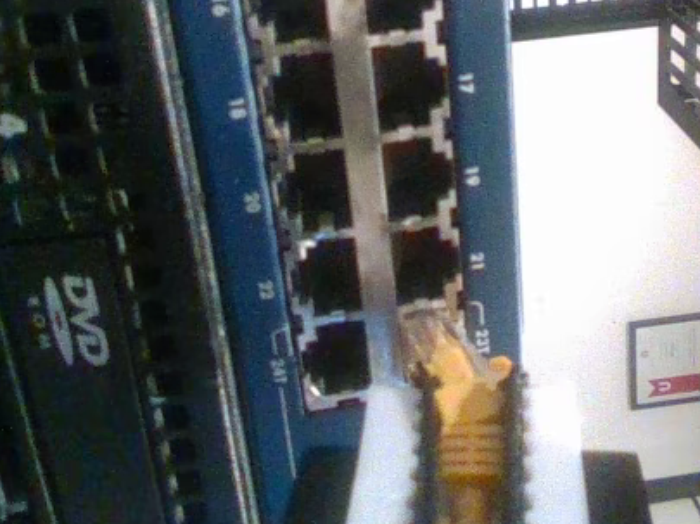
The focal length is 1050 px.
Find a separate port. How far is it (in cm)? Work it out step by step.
Pixel: (410, 80)
Edge pixels: (406, 46), (415, 125)
Size in pixels = sqrt((415 - 406)^2 + (125 - 46)^2) = 80 px
Physical size ≈ 1.1 cm
Distance from the camera = focal length * physical size / size in pixels = 1050 * 1.1 / 80 = 14.4 cm
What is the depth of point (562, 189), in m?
4.294
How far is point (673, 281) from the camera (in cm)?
471.2
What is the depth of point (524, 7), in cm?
94.7
